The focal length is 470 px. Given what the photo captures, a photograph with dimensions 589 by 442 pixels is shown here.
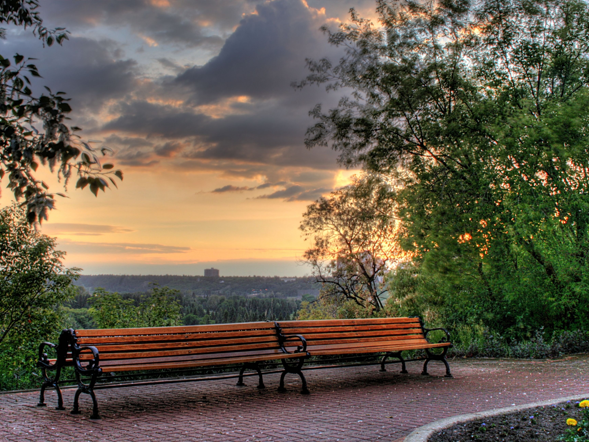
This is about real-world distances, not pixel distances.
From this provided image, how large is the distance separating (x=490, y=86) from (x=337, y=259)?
13285 mm

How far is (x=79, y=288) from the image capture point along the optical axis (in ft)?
48.3

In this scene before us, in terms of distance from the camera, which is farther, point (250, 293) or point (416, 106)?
point (250, 293)

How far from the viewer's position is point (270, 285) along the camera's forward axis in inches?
1007

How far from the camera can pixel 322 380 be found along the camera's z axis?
699 cm

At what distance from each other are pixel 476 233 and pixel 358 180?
42.9 ft

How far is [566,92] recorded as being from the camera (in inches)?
483

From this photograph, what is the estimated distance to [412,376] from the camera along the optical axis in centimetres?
737

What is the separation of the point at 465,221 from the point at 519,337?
303 cm

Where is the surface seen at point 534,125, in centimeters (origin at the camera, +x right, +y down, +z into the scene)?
(557, -222, 1083)

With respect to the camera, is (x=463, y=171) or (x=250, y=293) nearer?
(x=463, y=171)

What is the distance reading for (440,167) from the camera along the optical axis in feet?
43.7

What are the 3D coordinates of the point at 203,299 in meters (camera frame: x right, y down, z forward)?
(-3.70, 3.19, 19.15)

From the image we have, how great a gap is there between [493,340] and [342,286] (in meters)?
14.0

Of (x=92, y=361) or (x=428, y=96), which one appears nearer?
(x=92, y=361)

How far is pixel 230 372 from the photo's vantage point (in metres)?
7.90

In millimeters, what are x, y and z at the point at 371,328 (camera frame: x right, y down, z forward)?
(1222, 1705, 7416)

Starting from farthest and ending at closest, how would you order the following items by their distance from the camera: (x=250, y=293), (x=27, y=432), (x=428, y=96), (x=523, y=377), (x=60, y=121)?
(x=250, y=293) → (x=428, y=96) → (x=523, y=377) → (x=27, y=432) → (x=60, y=121)

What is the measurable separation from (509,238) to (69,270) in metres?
12.3

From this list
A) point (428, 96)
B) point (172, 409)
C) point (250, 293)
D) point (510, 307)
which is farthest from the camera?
point (250, 293)

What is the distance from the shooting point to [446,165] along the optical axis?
42.5ft

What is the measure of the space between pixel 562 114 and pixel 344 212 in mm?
14868

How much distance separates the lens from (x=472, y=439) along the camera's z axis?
147 inches
